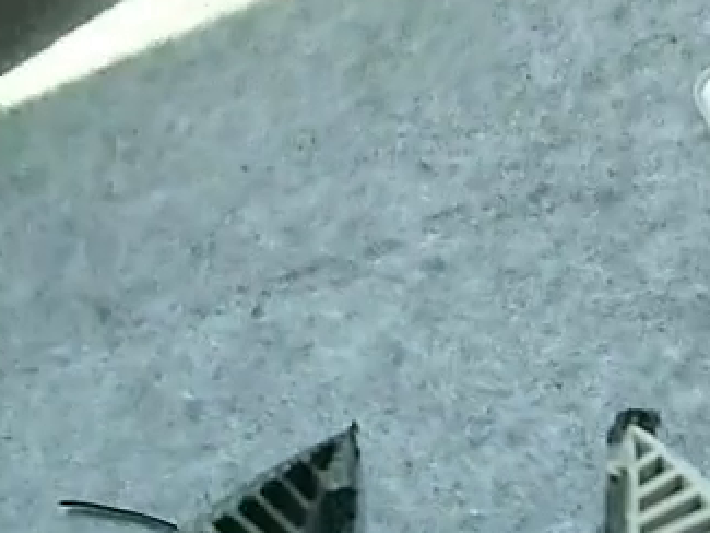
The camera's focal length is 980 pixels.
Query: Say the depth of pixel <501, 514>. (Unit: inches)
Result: It's roughly 9.6 in from the lens.
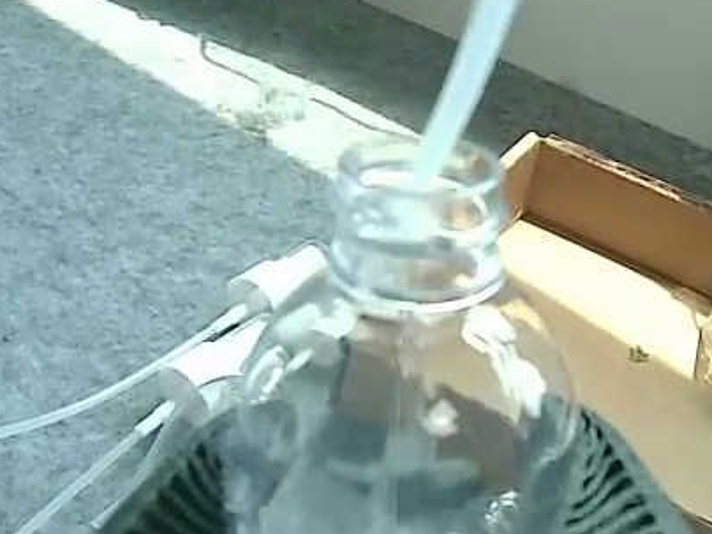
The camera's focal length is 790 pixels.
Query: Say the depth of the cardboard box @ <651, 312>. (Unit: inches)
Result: It's roughly 12.7 in from the lens.
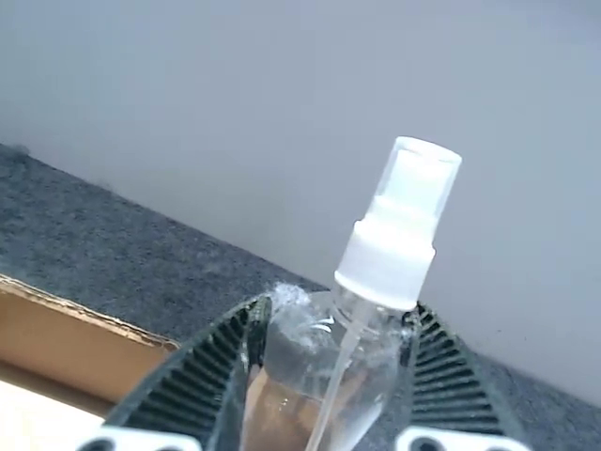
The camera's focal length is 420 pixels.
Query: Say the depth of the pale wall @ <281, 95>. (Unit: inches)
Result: It's roughly 9.7 in from the lens.
